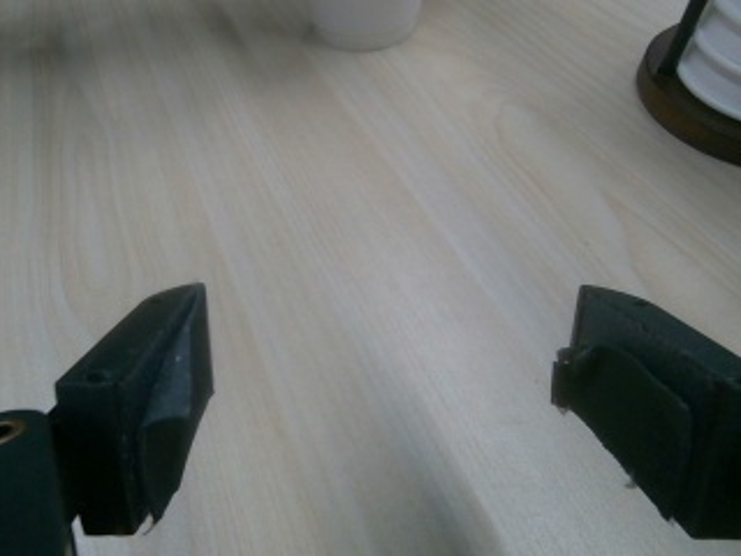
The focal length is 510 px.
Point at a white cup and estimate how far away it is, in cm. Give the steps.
Pixel: (357, 24)
Edges: (316, 25), (415, 25)
Size in the image = 415 - 316 = 99 px
Actual size ≈ 5.4 cm
Distance from the camera = focal length × actual size / size in the image = 510 × 5.4 / 99 = 27.8 cm
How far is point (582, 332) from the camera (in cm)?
9.5
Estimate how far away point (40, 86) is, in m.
0.270
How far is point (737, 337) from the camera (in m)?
0.159
